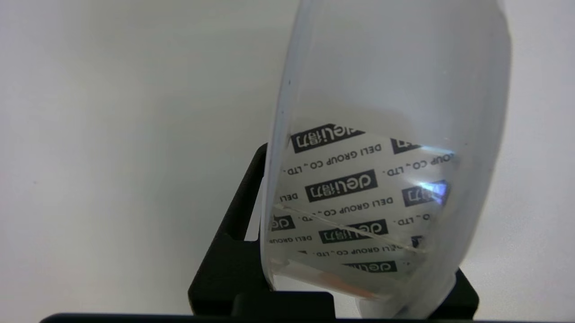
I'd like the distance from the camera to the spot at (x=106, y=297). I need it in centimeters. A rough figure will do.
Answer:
18
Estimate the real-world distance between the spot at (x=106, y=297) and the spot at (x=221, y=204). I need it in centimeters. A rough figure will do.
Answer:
10
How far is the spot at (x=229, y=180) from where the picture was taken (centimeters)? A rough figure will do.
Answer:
17
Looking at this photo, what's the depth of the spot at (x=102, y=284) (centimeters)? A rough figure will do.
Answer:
18
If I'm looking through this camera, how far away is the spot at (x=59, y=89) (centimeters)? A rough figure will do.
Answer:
16
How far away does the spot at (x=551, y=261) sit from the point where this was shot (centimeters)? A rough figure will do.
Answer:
16
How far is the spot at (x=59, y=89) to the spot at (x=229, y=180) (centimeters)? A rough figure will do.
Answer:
11
